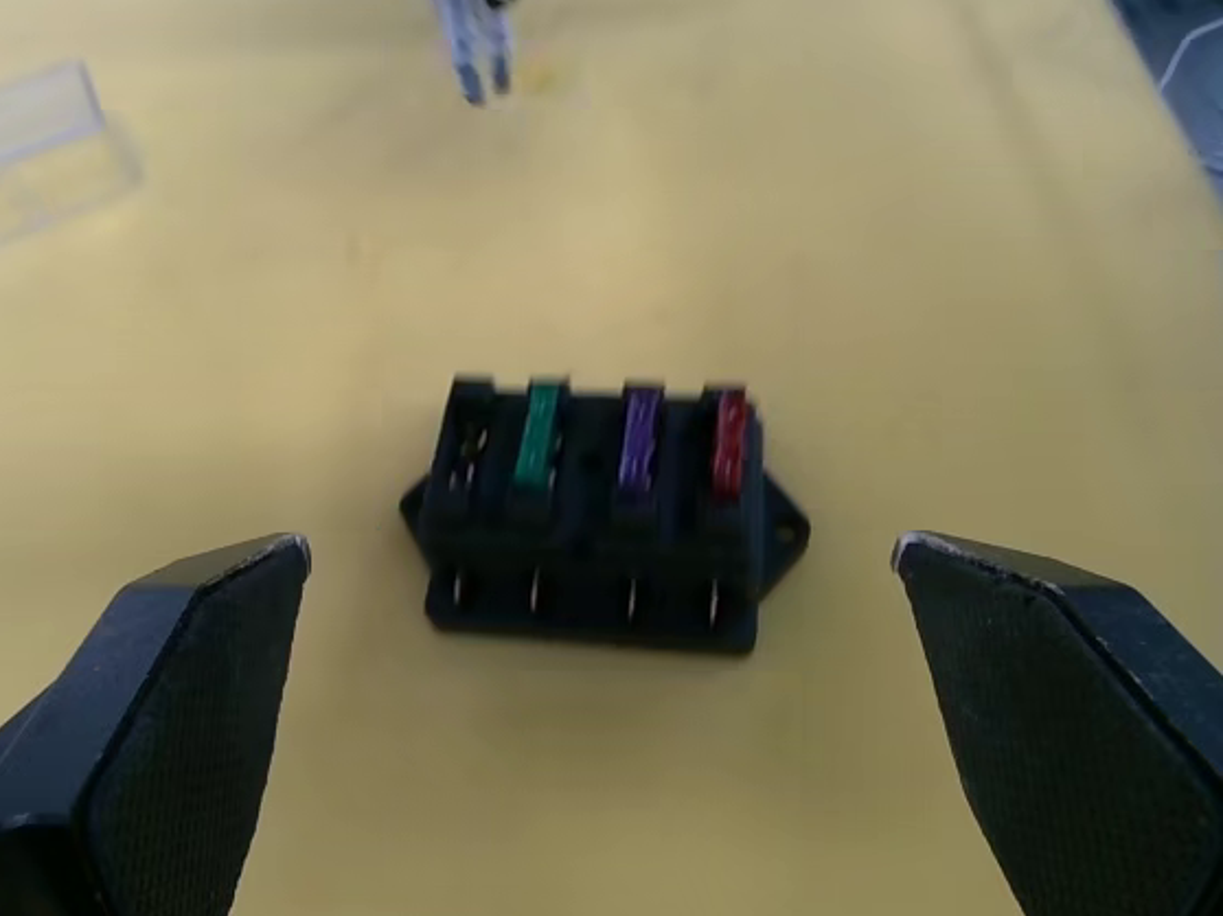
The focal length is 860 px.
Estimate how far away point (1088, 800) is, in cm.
6.8
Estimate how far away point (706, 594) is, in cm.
15.8
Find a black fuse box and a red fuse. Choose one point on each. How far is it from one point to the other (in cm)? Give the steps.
Black fuse box: at (573, 516), depth ≈ 15.6 cm
Red fuse: at (728, 450), depth ≈ 15.1 cm
Difference in the image plane ≈ 2.9 cm
Depth difference = 15.6 − 15.1 = 0.5 cm
Distance = √(difference in the image plane² + depth difference²) = √(2.9² + 0.5²) = 2.9 cm
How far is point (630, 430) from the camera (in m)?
0.156
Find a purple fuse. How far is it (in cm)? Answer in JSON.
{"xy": [641, 402], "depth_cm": 15.9}
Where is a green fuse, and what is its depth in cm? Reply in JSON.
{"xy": [538, 434], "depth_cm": 15.8}
